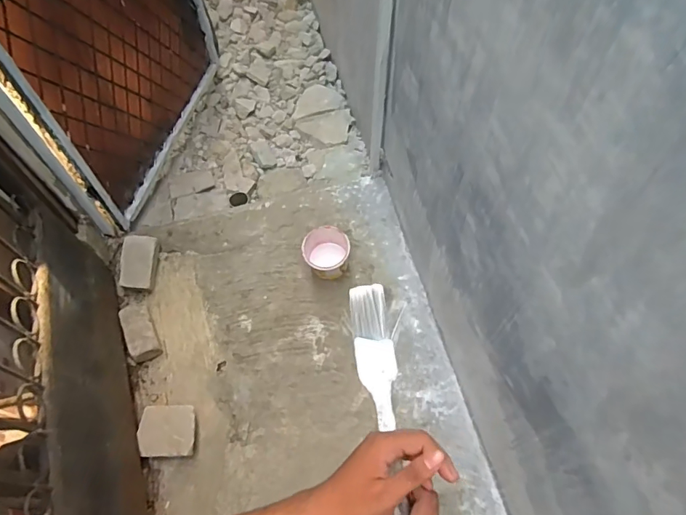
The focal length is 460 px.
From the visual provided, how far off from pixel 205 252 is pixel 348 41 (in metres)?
1.039

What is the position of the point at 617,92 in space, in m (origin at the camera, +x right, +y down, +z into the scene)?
(0.350, -0.211, 0.602)

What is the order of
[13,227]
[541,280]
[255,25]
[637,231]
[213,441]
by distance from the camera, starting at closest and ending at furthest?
[637,231]
[541,280]
[13,227]
[213,441]
[255,25]

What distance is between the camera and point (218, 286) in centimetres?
165.8

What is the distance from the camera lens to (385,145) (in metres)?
1.674

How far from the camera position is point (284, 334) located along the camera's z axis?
1.593 metres

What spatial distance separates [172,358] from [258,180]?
2.609ft

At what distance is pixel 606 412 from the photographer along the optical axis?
78.0cm

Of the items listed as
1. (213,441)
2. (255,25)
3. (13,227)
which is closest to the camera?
(13,227)

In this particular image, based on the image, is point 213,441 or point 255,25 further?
point 255,25

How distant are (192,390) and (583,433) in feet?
3.772

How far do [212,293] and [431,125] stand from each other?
95.0cm

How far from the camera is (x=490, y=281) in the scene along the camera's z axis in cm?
110.2

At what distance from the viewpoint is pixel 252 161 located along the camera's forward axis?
1.986 metres

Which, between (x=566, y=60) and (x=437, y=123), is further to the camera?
(x=437, y=123)

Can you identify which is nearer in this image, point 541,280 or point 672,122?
point 672,122

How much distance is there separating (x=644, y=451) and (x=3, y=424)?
1.124 metres

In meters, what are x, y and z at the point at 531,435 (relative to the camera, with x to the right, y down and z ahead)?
(0.429, 0.406, 1.079)

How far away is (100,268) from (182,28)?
102.9 centimetres

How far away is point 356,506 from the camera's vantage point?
440 millimetres

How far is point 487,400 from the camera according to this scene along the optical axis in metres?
1.307

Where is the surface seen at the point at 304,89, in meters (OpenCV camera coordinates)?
(-0.184, -0.793, 2.168)

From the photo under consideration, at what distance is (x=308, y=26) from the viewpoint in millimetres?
2376
